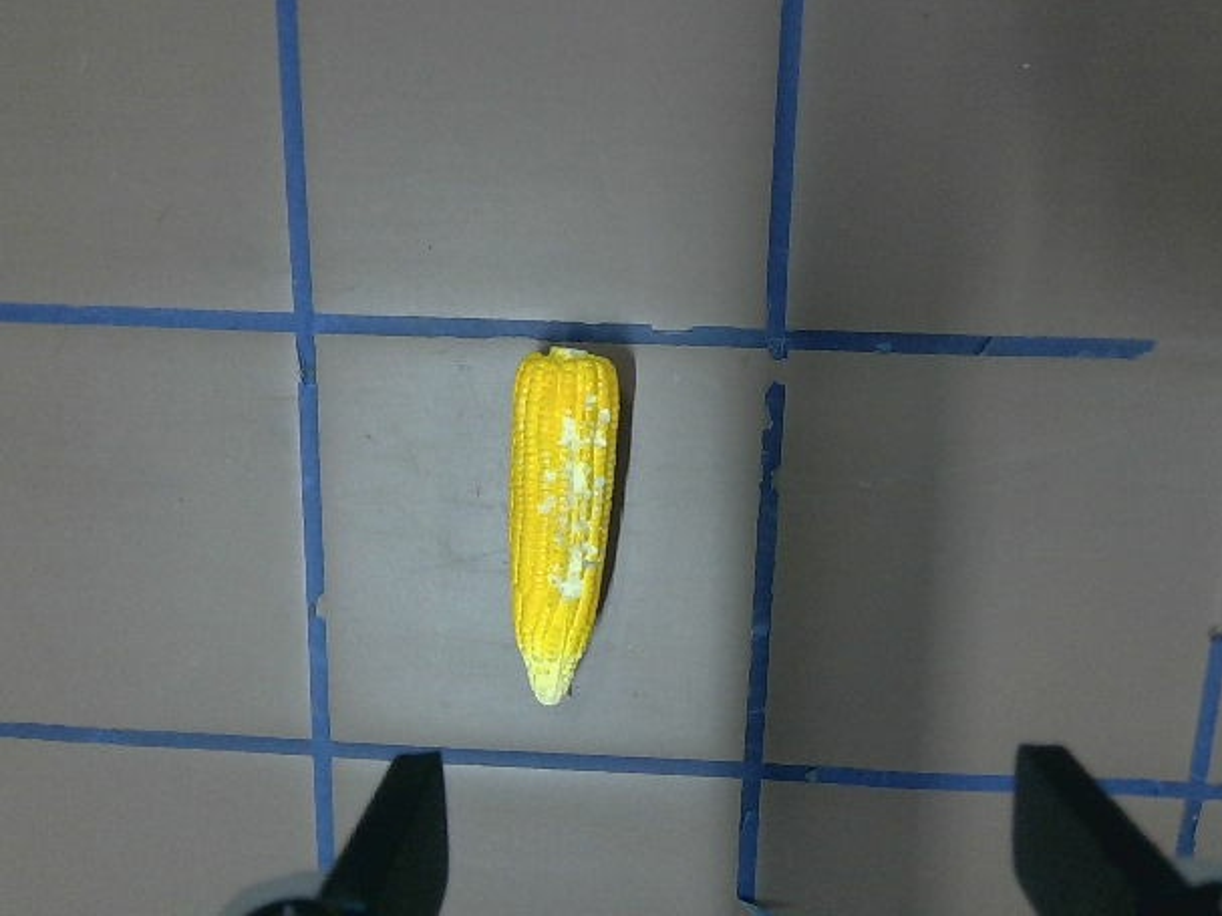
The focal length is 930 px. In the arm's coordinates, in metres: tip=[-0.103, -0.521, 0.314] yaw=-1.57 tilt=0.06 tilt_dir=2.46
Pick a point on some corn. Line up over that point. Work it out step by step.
Corn: pixel (566, 391)
Going straight down, the gripper lands at: (701, 448)
Error right in the image ≈ -0.062 m
Error up in the image ≈ 0.035 m
Image right, in the arm's axes = (cos(yaw), sin(yaw)) = (cos(-1.57), sin(-1.57)) = (0.001, -1.000)
Image up, in the arm's axes = (-sin(yaw), cos(yaw)) = (1.000, 0.001)
Move = error right * image right + error up * image up = -0.062 * (0.001, -1.000) + 0.035 * (1.000, 0.001) = (0.035, 0.062) m
New position = tip + move = (-0.103, -0.521) + (0.035, 0.062) = (-0.068, -0.459) m
Distance to move = sqrt(0.035^2 + 0.062^2) = 0.071 m
Lined up to begin with (within 0.02 m)? 0.071 >= 0.02, so no
